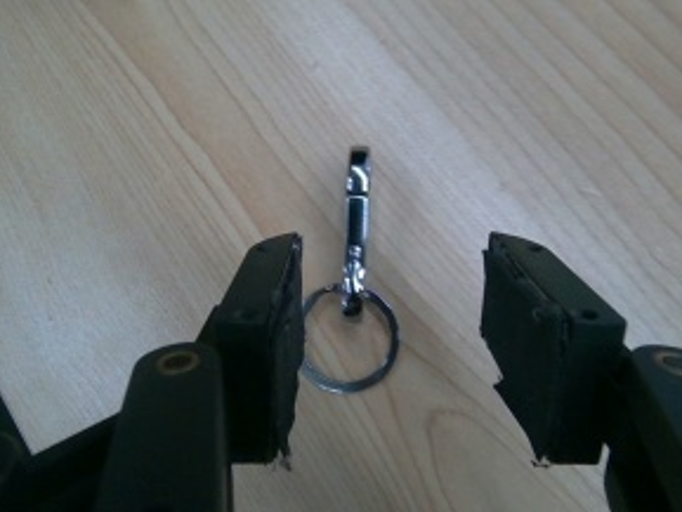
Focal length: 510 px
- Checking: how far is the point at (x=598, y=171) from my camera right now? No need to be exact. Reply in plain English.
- 6 inches from the camera.
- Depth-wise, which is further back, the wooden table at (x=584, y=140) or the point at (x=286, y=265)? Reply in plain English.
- The more distant is the wooden table at (x=584, y=140).
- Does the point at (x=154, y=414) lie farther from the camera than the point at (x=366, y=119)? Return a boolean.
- False
